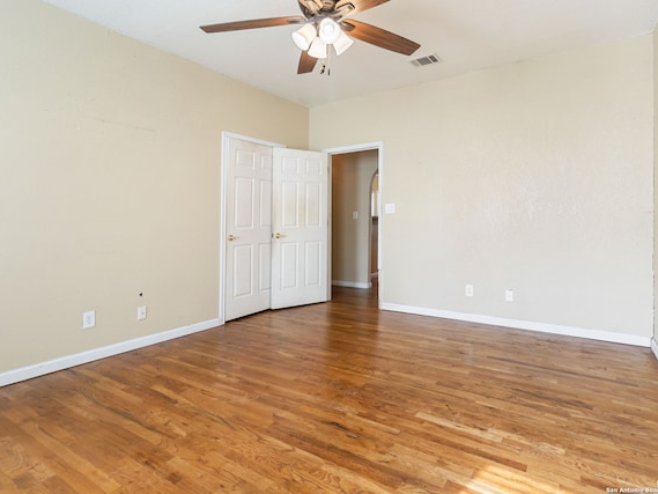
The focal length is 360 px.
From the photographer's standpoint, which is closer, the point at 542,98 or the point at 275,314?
the point at 542,98

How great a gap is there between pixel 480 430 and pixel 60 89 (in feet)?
11.8

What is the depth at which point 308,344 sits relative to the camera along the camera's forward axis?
10.7 ft

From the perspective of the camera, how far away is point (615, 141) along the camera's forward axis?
3.20 m

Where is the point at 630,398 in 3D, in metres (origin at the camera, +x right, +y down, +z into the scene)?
(1.86, 0.93, 2.19)

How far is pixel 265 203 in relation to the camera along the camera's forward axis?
177 inches

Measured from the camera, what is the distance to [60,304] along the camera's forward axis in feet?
9.05

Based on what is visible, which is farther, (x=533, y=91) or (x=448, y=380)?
(x=533, y=91)

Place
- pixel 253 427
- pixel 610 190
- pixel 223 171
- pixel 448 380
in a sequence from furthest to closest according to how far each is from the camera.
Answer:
pixel 223 171
pixel 610 190
pixel 448 380
pixel 253 427

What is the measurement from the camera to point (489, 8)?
2.70m

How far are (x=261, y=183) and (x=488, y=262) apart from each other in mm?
2772

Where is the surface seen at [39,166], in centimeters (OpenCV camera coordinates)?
(-207, -58, 263)

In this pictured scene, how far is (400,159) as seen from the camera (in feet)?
14.5

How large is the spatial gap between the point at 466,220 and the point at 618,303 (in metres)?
1.56

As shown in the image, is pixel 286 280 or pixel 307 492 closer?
pixel 307 492

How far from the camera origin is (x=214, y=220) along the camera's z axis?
390cm

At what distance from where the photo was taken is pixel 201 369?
8.87 feet

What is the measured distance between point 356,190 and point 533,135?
3133 mm

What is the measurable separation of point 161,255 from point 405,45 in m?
2.72

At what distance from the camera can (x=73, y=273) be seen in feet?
9.25

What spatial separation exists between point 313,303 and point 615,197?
11.5 ft

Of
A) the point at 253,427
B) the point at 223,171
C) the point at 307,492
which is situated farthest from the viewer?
the point at 223,171

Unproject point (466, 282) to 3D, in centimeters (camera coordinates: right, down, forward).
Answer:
(154, 40, 401)
